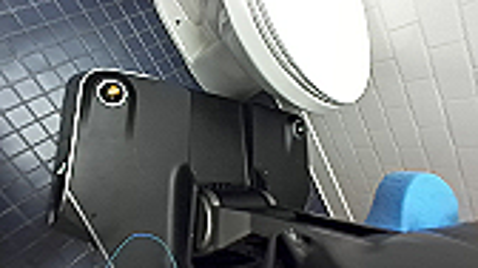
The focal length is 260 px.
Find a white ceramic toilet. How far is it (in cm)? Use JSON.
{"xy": [285, 47], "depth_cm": 52.1}
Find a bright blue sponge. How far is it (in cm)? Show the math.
Pixel: (416, 203)
Edges: (374, 201), (456, 201)
Size in pixels = 456 - 374 = 82 px
Real size: about 13.9 cm
Depth = focal length * real size / size in pixels = 260 * 13.9 / 82 = 44.1 cm
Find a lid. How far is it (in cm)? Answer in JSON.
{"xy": [311, 29], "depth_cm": 55.9}
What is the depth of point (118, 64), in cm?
77.6
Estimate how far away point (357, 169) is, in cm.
106.7
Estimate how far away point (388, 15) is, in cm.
68.8
